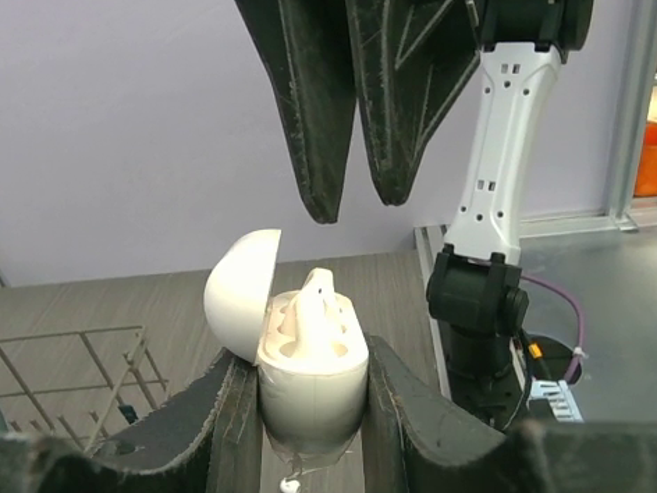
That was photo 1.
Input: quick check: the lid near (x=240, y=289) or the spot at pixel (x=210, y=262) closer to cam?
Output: the lid near (x=240, y=289)
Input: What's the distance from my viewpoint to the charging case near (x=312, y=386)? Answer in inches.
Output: ~4.3 inches
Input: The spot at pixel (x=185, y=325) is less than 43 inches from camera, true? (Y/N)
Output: Y
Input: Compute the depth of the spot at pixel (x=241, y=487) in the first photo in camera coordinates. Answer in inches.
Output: ~3.4 inches
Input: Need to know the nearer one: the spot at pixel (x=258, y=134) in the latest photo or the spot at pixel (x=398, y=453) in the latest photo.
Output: the spot at pixel (x=398, y=453) in the latest photo
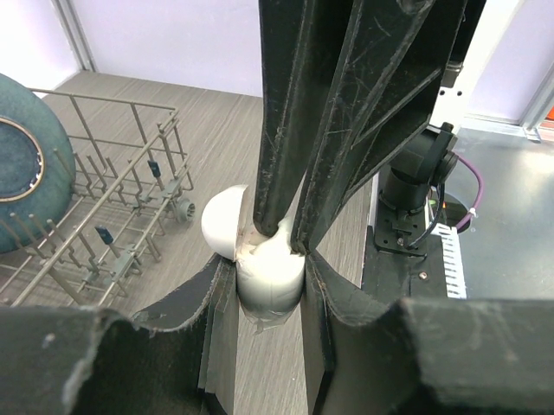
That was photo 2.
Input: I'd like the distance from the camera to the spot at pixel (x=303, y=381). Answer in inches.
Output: ~13.7 inches
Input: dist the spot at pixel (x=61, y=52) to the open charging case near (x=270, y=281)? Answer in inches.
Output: ~36.4 inches
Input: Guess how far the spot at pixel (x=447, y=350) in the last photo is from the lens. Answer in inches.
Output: ~1.3 inches
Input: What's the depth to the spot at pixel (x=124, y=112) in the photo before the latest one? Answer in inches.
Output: ~30.4 inches
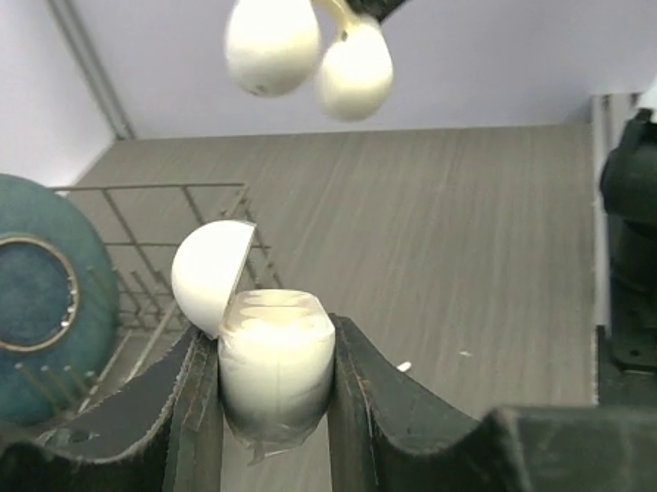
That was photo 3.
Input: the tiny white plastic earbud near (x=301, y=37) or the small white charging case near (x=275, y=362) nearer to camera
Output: the tiny white plastic earbud
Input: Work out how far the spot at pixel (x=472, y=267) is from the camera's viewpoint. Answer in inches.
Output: ~21.9 inches
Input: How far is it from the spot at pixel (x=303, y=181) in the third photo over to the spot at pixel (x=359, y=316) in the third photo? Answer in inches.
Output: ~9.8 inches
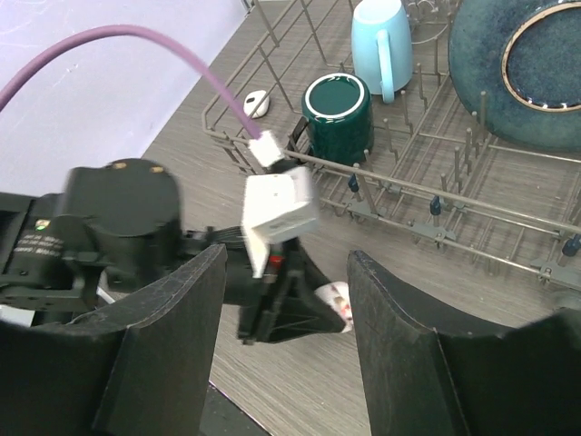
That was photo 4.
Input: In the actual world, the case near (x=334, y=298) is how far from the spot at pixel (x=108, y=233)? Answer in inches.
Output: ~7.9 inches
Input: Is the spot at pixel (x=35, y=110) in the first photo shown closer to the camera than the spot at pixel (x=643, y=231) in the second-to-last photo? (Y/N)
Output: N
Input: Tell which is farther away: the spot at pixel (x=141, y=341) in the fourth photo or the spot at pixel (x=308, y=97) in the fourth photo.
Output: the spot at pixel (x=308, y=97) in the fourth photo
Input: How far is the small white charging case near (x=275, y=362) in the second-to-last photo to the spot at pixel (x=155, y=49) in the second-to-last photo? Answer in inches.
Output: ~33.6 inches
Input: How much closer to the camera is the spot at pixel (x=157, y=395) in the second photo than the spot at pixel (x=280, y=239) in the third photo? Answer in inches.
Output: 23.4 inches
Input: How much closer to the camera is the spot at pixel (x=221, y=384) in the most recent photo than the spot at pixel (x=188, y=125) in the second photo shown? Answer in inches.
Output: 9.0 inches
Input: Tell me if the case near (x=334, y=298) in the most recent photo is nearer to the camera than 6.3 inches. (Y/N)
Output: N
